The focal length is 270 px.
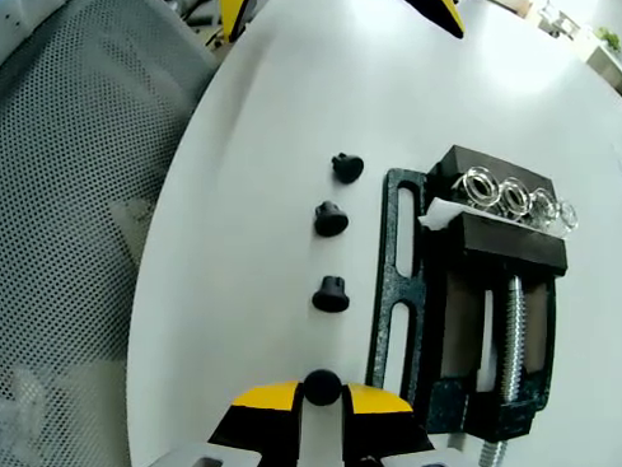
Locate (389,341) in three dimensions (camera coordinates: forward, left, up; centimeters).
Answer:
(13.0, -4.2, -5.6)

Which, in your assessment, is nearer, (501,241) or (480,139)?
(501,241)

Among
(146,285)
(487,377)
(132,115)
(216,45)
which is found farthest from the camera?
(216,45)

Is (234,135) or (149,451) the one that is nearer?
(149,451)

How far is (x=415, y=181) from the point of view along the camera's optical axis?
0.524 feet

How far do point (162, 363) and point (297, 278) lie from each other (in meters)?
0.097

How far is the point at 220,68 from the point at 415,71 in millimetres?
183

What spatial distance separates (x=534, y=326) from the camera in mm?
107

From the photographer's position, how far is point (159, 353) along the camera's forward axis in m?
0.130

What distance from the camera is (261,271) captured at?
0.147 meters

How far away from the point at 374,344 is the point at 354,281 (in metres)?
0.036

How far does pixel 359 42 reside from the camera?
8.93 inches

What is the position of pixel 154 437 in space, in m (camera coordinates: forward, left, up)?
(0.111, 0.100, -0.123)

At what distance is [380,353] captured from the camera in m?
0.125

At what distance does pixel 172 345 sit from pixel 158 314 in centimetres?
2.1

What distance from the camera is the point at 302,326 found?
0.136 meters

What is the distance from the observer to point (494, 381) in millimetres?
101

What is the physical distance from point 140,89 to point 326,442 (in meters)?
0.280

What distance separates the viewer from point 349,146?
0.175 m

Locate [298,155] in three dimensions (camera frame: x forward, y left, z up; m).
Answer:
(0.173, 0.008, 0.051)

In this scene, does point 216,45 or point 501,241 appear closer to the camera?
point 501,241

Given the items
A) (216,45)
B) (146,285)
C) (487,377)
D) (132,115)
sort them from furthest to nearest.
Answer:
(216,45) > (132,115) > (146,285) > (487,377)

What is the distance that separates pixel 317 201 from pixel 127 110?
6.65 inches
